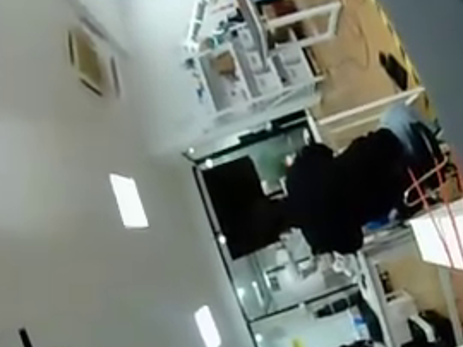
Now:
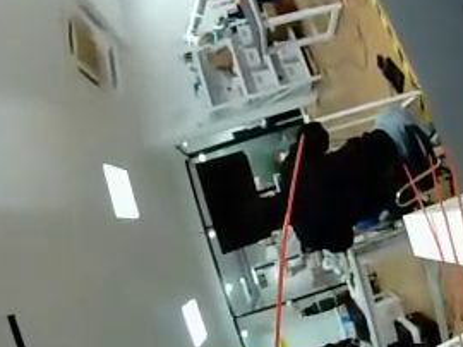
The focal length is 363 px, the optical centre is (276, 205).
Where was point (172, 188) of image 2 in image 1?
[179, 195]
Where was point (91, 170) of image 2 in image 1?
[97, 181]
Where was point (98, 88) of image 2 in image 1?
[101, 98]
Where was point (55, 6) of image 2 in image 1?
[54, 17]
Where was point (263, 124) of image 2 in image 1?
[268, 127]
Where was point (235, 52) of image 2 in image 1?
[237, 56]
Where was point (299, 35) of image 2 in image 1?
[300, 36]
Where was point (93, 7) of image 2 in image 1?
[92, 17]
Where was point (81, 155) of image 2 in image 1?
[86, 166]
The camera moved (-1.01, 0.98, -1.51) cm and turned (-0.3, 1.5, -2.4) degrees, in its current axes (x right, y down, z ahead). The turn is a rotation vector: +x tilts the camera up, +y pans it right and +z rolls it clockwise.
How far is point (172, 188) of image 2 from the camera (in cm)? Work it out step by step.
Same point in image 1: (179, 195)
Lens distortion: small
Without the rotation = (179, 195) rotated by (0.3, -1.5, 2.4) degrees = (169, 189)
Parallax in x = 169 - 172 = -3 px, too small to triangulate
Depth: about 567.1 cm
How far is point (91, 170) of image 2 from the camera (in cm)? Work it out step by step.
Same point in image 1: (97, 181)
Lens distortion: too large to triangulate
Depth: about 315.8 cm
